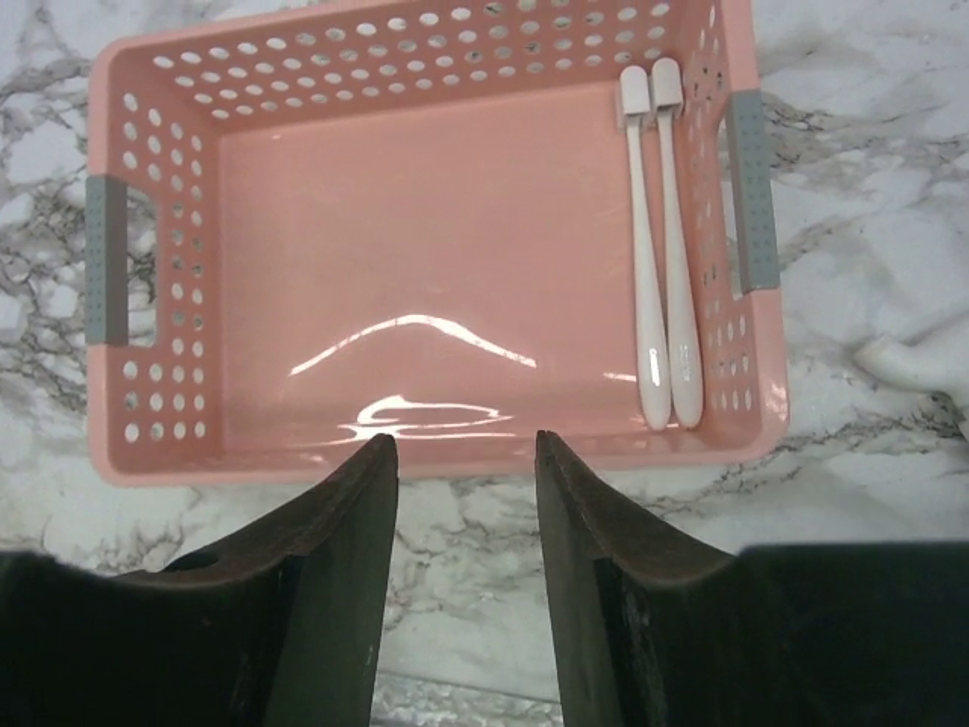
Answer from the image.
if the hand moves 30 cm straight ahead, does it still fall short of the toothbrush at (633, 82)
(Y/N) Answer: N
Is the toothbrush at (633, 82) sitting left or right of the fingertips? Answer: right
